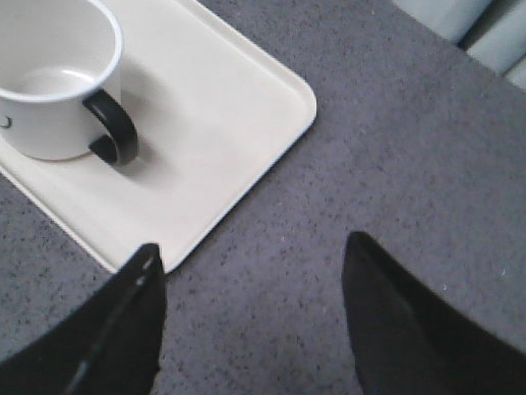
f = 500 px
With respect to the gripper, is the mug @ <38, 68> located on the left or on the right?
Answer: left
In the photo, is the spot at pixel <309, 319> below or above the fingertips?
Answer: below
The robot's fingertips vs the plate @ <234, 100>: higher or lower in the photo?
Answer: lower
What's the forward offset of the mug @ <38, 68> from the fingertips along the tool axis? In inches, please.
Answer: 10.9 inches
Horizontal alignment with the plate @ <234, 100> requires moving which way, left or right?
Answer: left
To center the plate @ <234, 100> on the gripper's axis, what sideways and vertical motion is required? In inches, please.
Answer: left 0.7 inches and down 1.8 inches
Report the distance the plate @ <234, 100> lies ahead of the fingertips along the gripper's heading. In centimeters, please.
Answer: 30.2 centimeters
